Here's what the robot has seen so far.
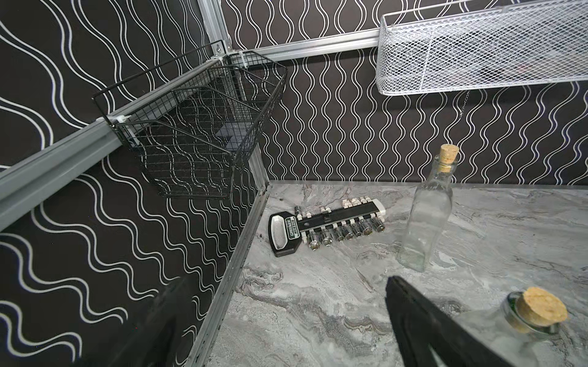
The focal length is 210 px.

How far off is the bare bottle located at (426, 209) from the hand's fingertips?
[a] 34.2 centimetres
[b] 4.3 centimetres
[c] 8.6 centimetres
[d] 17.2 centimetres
a

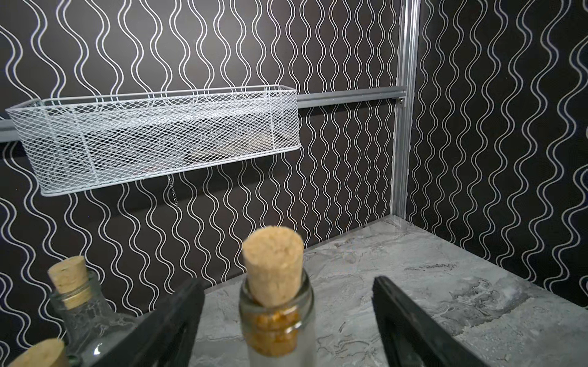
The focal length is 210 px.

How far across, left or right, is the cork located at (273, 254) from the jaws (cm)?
0.6 centimetres to the left

